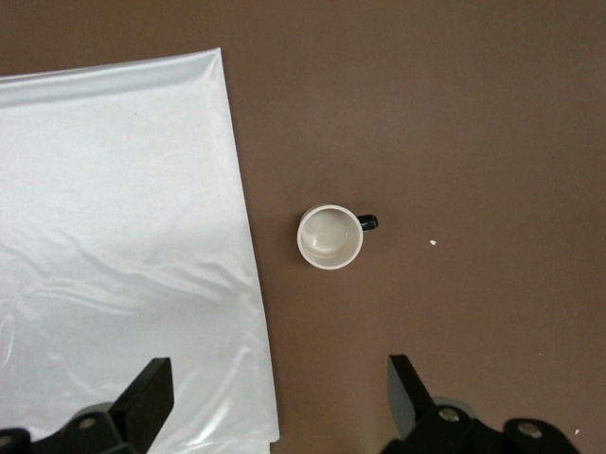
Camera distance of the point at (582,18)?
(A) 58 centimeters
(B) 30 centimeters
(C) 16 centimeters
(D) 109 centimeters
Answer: A
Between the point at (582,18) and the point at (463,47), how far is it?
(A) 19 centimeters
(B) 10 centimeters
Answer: A
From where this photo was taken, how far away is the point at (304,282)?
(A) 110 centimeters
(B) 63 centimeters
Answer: B
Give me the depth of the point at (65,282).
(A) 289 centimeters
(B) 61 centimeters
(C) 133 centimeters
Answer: B
